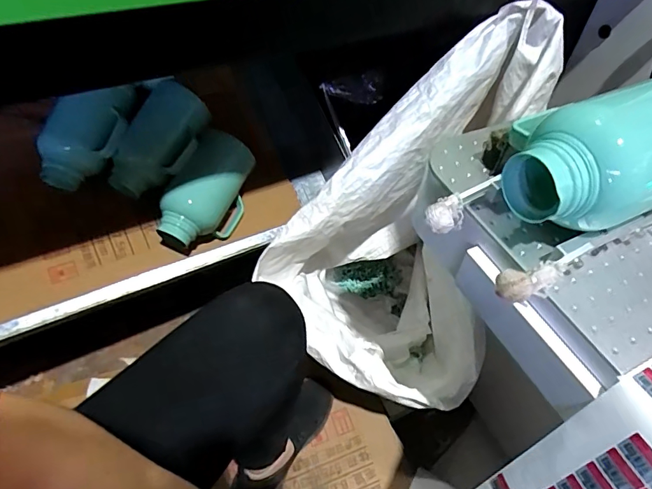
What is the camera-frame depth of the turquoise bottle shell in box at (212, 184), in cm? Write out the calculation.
Edges: (242, 142), (175, 250)
True size across the line of sight ≈ 27.2 cm
Apparent size = √((242 - 175)² + (250 - 142)²) = 127 px
Focal length ≈ 450 px
Distance = focal length × true size / apparent size = 450 × 27.2 / 127 = 96.4 cm
